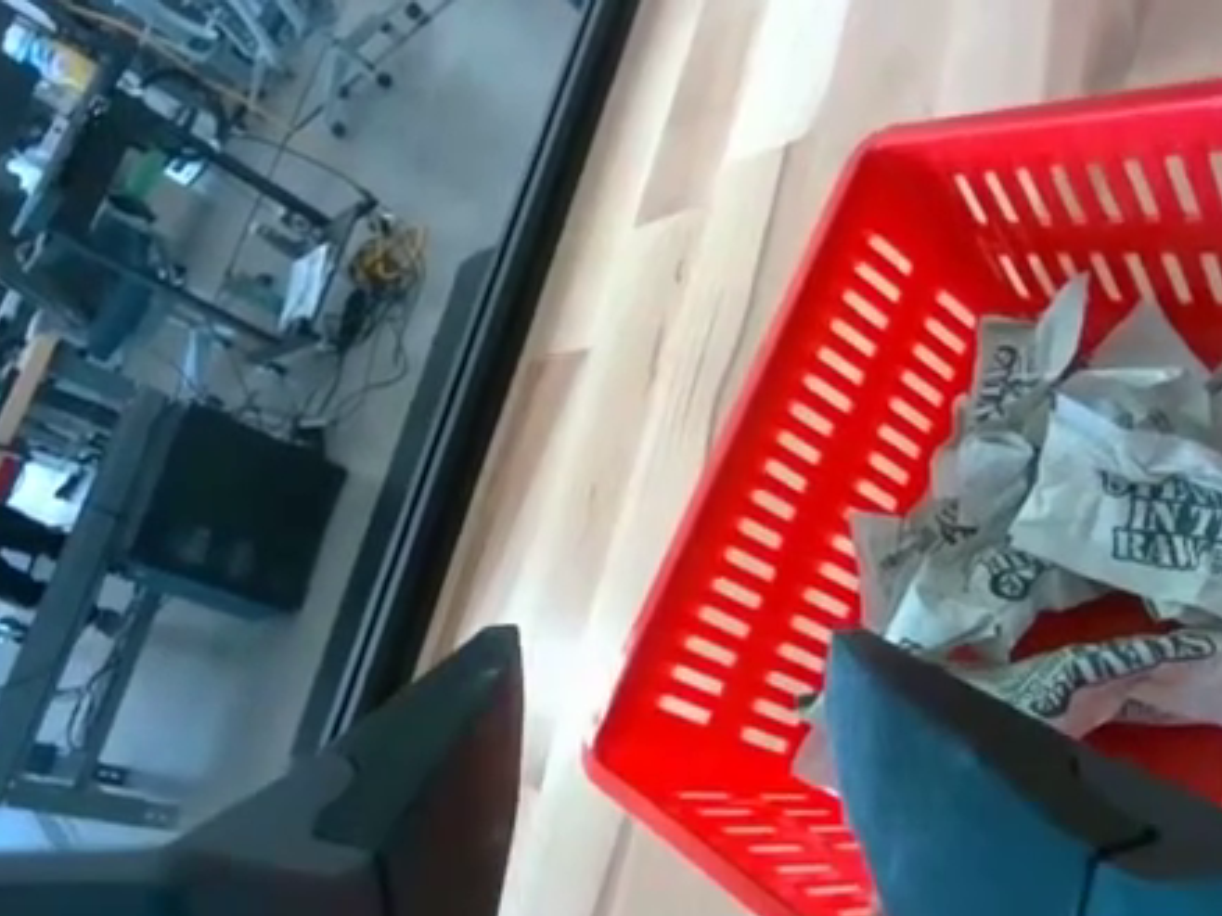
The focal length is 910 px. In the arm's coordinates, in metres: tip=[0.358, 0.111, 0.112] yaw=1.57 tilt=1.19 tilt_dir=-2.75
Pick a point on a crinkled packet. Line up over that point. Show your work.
Crinkled packet: at (1184, 530)
Going straight down, the gripper lands at: (1040, 870)
Offset right in the picture ≈ 0.050 m
Offset up in the picture ≈ 0.039 m
Picture right, in the arm's axes = (cos(yaw), sin(yaw)) = (cos(1.57), sin(1.57)) = (0.001, 1.000)
Picture up, in the arm's axes = (-sin(yaw), cos(yaw)) = (-1.000, 0.001)
Move = offset right * picture right + offset up * picture up = 0.050 * (0.001, 1.000) + 0.039 * (-1.000, 0.001) = (-0.039, 0.050) m
New position = tip + move = (0.358, 0.111) + (-0.039, 0.050) = (0.319, 0.161) m
Distance to move = sqrt((-0.039)^2 + 0.050^2) = 0.063 m
Lined up already (within 0.02 m)? 0.063 >= 0.02, so no
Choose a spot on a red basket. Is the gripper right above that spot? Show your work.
Red basket: at (1153, 185)
Going straight down, the gripper lands at: (1040, 870)
Offset right in the picture ≈ 0.072 m
Offset up in the picture ≈ 0.092 m
Picture right, in the arm's axes = (cos(yaw), sin(yaw)) = (cos(1.57), sin(1.57)) = (0.001, 1.000)
Picture up, in the arm's axes = (-sin(yaw), cos(yaw)) = (-1.000, 0.001)
Move = offset right * picture right + offset up * picture up = 0.072 * (0.001, 1.000) + 0.092 * (-1.000, 0.001) = (-0.092, 0.072) m
New position = tip + move = (0.358, 0.111) + (-0.092, 0.072) = (0.266, 0.183) m
Distance to move = sqrt((-0.092)^2 + 0.072^2) = 0.117 m
Lined up (within 0.02 m)? 0.117 >= 0.02, so no
